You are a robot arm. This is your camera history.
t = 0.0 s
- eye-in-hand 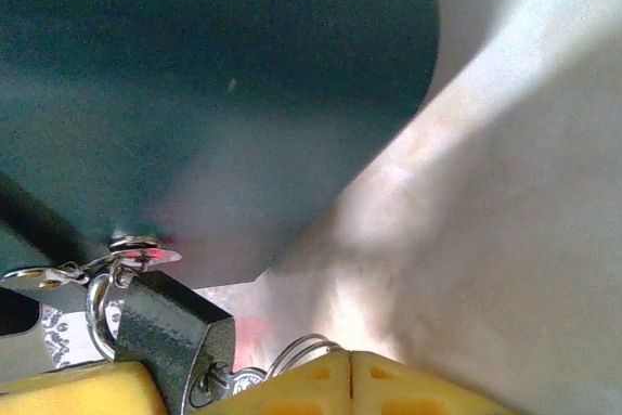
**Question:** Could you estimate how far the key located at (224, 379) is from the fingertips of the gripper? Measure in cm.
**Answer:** It measures 3.0 cm.

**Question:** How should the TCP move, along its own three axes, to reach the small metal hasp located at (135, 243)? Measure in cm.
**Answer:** About 5.0 cm to the left, 2.2 cm up and 1.8 cm forward.

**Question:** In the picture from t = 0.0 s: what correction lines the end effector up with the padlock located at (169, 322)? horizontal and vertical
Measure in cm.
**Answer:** Slide 3.9 cm to the left and 1.0 cm up.

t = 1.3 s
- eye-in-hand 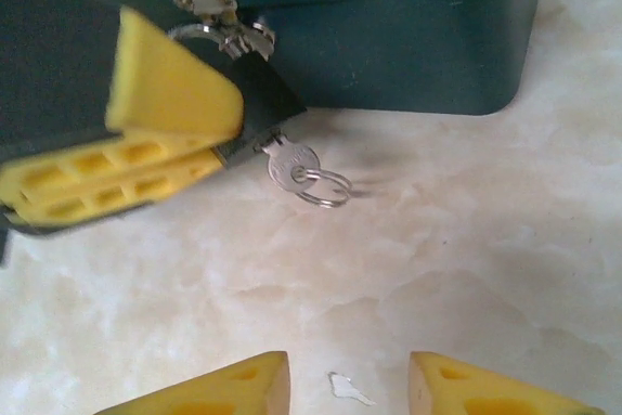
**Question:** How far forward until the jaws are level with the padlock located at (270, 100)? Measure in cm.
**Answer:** Roughly 6.6 cm.

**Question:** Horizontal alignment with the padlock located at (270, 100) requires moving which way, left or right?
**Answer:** Left!

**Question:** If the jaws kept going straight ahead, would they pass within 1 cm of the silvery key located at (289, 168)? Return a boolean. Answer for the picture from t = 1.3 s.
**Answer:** false

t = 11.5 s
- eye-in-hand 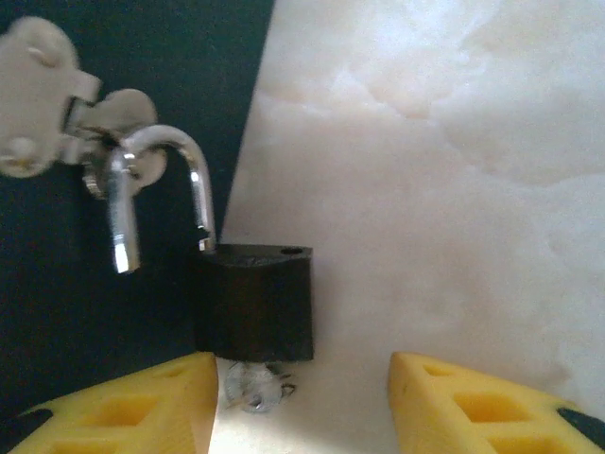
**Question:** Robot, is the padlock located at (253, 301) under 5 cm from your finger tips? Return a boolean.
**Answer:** true

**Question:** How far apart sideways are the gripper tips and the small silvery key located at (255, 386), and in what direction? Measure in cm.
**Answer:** 1.3 cm to the left, roughly.

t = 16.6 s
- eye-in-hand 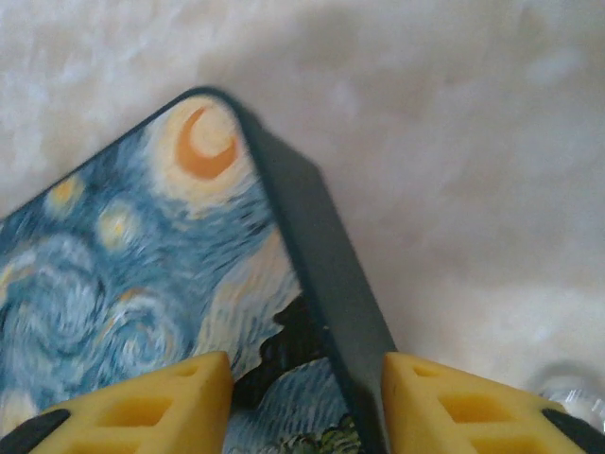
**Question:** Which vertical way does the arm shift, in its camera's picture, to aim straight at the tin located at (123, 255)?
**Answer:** Shift up.

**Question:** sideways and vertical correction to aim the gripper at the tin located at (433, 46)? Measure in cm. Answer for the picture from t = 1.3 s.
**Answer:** Move the gripper 2.5 cm to the right and 6.2 cm up.

